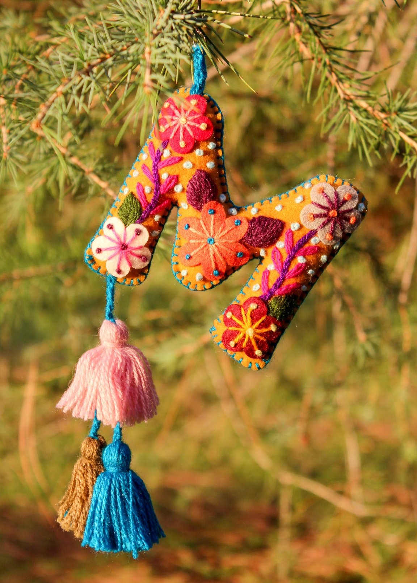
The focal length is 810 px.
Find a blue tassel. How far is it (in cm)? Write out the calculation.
Position in the image: (121, 506)
Edges: (116, 425), (125, 551)
Span in the image = √((125 - 116)² + (551 - 425)²) = 126 px
Real span ≈ 5.3 cm
Distance = focal length · real span / span in the image = 810 · 5.3 / 126 = 34.1 cm
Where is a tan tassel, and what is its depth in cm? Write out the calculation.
Position in the image: (81, 486)
Edges: (68, 529), (97, 435)
Span in the image = √((97 - 68)² + (529 - 435)²) = 98 px
Real span ≈ 4.3 cm
Distance = focal length · real span / span in the image = 810 · 4.3 / 98 = 35.5 cm
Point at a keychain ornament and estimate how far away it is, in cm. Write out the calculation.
Position in the image: (197, 267)
Edges: (85, 543), (201, 50)
Span in the image = √((201 - 85)² + (543 - 50)²) = 506 px
Real span ≈ 21.4 cm
Distance = focal length · real span / span in the image = 810 · 21.4 / 506 = 34.3 cm
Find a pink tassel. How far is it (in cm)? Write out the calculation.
Position in the image: (112, 381)
Edges: (106, 424), (118, 319)
Span in the image = √((118 - 106)² + (424 - 319)²) = 106 px
Real span ≈ 4.5 cm
Distance = focal length · real span / span in the image = 810 · 4.5 / 106 = 34.4 cm
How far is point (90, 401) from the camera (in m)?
0.341
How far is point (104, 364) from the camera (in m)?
0.343
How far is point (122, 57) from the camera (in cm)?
31.4
